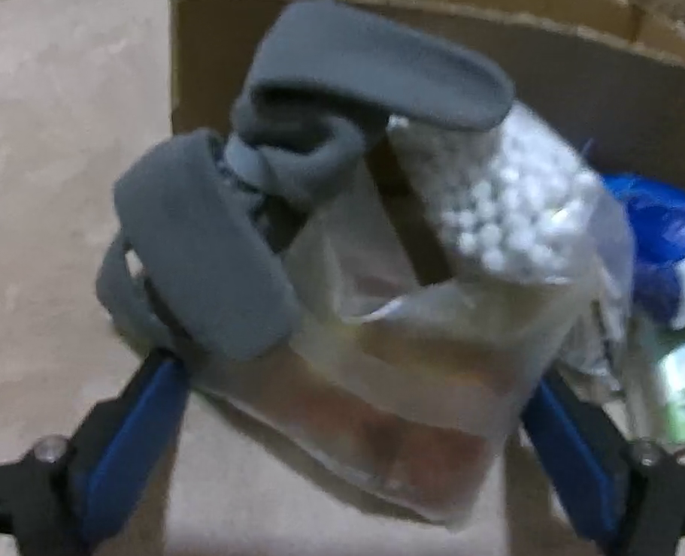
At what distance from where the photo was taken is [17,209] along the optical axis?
5.58 inches

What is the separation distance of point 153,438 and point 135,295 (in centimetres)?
3.2

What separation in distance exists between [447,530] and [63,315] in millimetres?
124

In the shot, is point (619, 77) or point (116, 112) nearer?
point (619, 77)

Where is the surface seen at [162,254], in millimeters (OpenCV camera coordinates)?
(-34, -4, 82)

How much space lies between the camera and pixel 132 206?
8.3 cm

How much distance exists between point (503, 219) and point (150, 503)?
105mm

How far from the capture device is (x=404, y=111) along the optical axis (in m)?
0.081

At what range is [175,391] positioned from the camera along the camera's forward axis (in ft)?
0.342

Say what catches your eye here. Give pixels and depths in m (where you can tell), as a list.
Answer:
- box (650, 88): 0.123 m
- clear plastic bag (409, 388)

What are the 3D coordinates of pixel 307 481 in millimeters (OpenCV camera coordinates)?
(-9, 52, 109)

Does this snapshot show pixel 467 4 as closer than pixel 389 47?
No

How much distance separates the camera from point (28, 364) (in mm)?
112

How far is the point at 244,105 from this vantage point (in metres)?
0.090

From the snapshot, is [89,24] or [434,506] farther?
[89,24]

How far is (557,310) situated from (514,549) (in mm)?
69

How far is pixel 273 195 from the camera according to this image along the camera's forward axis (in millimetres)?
86

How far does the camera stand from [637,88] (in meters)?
0.123
